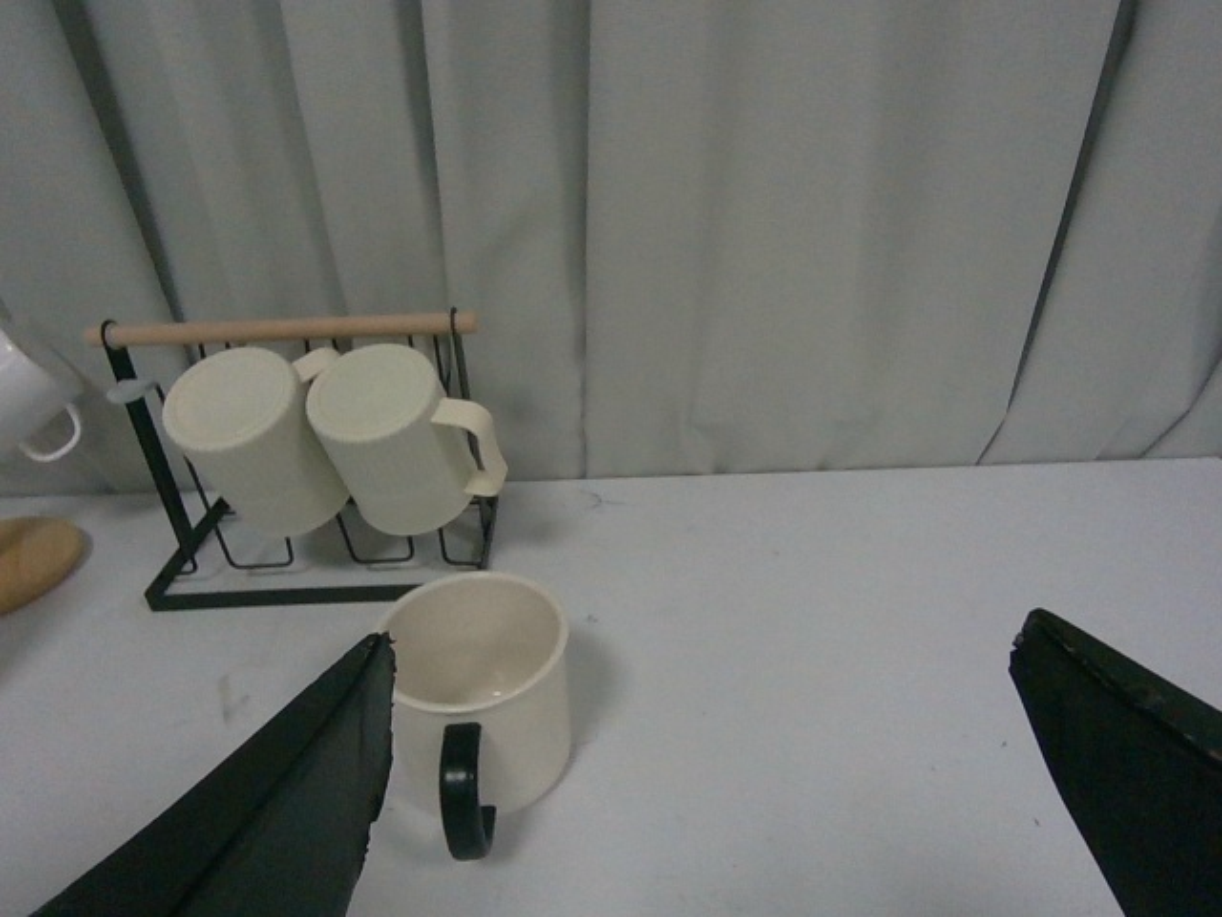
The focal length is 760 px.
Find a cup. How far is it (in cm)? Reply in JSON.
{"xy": [468, 749], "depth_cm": 30.1}
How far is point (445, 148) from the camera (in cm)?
45.8
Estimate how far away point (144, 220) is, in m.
0.513
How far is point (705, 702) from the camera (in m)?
0.434
